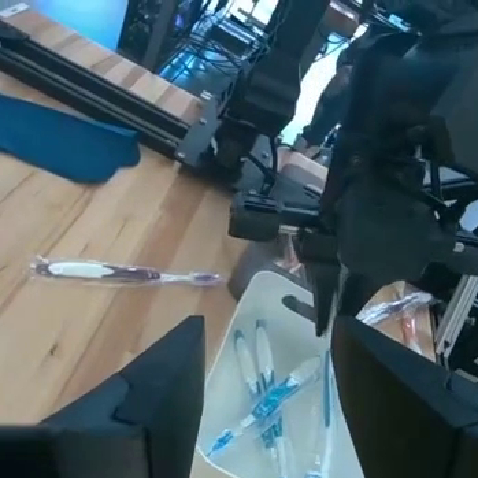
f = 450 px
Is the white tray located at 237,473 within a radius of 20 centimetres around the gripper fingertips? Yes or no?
no
